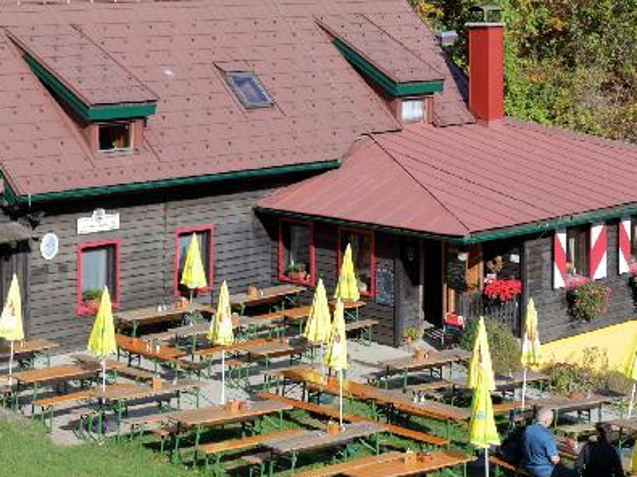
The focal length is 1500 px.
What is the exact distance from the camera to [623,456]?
718 inches

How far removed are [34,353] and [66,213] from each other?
230 cm

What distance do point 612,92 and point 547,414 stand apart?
24.4m

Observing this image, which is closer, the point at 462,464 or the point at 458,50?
the point at 462,464

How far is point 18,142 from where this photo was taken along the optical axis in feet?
78.1

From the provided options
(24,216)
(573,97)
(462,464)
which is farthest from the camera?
(573,97)

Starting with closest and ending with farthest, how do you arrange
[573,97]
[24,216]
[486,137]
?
1. [24,216]
2. [486,137]
3. [573,97]

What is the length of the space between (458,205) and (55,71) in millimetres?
7016

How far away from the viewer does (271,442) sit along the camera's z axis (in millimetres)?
18048

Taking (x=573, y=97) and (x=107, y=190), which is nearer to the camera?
(x=107, y=190)

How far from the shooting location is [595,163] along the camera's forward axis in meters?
27.8

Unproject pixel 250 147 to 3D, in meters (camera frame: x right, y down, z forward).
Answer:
(-1.20, -1.61, 26.39)

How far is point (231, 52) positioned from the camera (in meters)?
28.1

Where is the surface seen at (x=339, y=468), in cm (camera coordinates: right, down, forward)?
(24, 258, 1700)

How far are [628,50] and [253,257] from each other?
18.7 metres

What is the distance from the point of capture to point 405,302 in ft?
82.7

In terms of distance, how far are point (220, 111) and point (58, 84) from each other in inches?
130

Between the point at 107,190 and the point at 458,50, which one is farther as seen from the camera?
the point at 458,50

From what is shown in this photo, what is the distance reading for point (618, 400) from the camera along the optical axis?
68.3ft

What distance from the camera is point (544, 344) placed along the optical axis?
2568cm

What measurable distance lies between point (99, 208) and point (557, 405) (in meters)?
8.27

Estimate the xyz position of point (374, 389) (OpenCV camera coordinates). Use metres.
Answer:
(0.77, 2.05, 20.51)

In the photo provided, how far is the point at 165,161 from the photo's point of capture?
25.1 m
